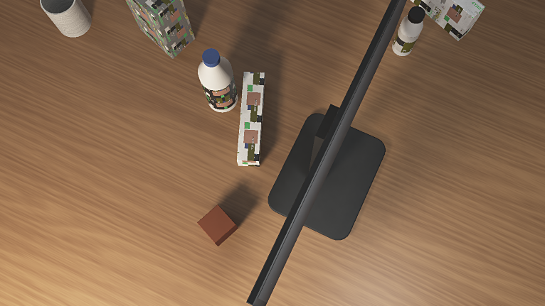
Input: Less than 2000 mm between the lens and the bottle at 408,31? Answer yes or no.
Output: yes
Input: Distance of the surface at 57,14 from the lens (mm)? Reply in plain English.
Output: Depth: 1051 mm.
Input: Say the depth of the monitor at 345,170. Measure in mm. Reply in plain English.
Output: The depth is 1031 mm.
